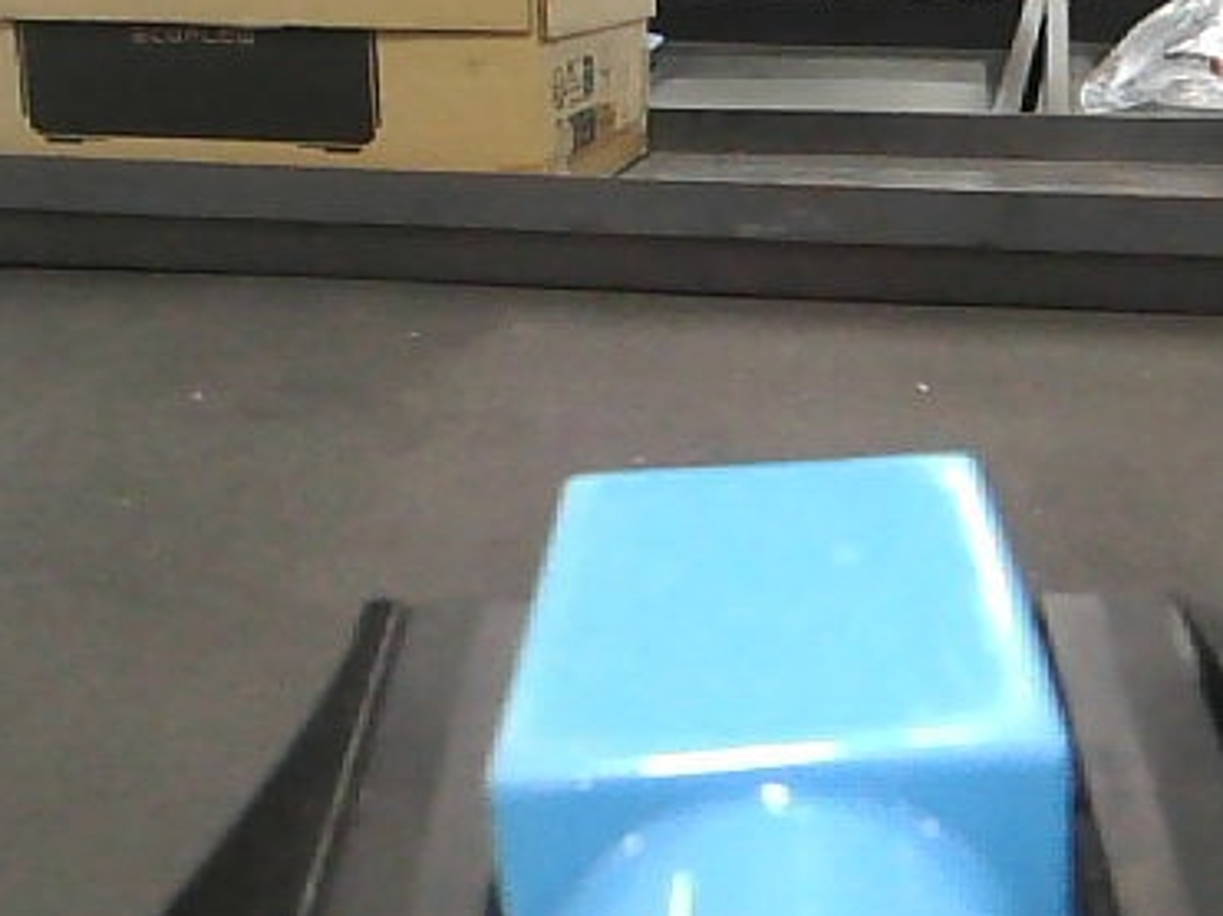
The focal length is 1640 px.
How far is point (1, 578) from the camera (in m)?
0.72
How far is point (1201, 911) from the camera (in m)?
0.08
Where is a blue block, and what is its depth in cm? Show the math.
Position in the image: (786, 766)
Edges: (492, 789), (1069, 789)
Span in pixels = 1069 − 492 = 577 px
Real span ≈ 2.9 cm
Distance from the camera = focal length × real span / span in pixels = 1640 × 2.9 / 577 = 8.2 cm
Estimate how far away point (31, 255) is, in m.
1.07
